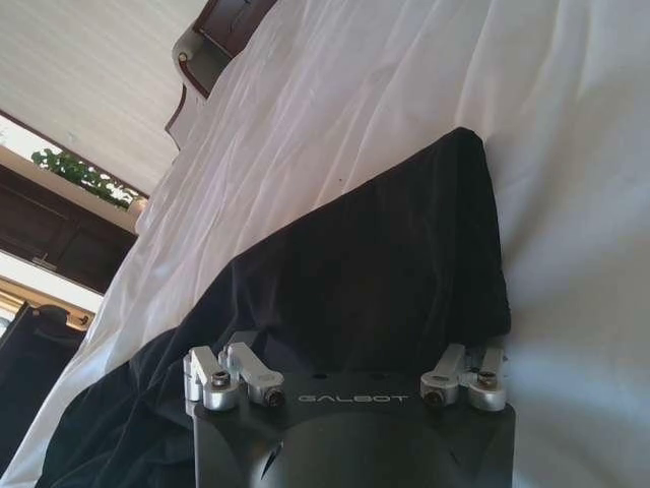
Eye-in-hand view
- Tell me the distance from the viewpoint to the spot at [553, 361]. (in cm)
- 13.0 cm
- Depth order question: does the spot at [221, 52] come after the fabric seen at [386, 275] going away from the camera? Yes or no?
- Yes
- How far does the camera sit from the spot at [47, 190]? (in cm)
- 457.7 cm
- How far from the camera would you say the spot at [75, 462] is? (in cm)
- 38.2 cm
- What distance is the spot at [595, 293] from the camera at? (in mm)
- 127 mm
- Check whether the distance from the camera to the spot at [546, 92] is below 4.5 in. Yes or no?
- No
